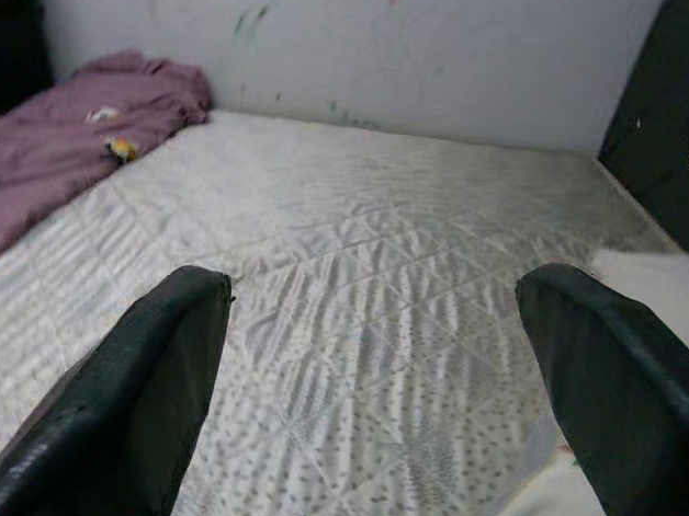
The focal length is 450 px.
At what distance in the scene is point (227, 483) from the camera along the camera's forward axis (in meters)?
0.469

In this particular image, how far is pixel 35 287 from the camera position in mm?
704

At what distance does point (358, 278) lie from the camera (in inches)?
30.41

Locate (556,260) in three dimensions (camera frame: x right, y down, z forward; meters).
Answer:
(0.416, 0.005, 0.871)

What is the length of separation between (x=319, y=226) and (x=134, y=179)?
46.4 cm

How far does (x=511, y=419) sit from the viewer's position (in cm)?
56.2

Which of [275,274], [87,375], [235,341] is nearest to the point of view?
[87,375]

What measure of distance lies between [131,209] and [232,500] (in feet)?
2.149

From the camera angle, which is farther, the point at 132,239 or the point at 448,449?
the point at 132,239

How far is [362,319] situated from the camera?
69.0 cm

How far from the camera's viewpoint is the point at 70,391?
57mm

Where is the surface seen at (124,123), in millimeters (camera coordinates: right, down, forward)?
(-587, -360, 1182)

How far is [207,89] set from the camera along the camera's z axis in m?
1.422

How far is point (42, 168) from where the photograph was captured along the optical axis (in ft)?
3.168

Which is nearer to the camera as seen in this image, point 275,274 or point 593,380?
point 593,380

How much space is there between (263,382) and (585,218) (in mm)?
833

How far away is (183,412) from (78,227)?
2.991 ft

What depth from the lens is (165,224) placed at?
87.5cm

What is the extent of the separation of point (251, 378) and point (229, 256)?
0.283 m

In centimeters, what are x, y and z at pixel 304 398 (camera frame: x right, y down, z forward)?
(-5.1, 17.8, 56.3)

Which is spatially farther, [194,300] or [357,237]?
[357,237]

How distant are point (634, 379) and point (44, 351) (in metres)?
0.705

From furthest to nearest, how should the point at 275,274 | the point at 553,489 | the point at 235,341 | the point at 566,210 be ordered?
the point at 566,210 > the point at 275,274 > the point at 235,341 > the point at 553,489
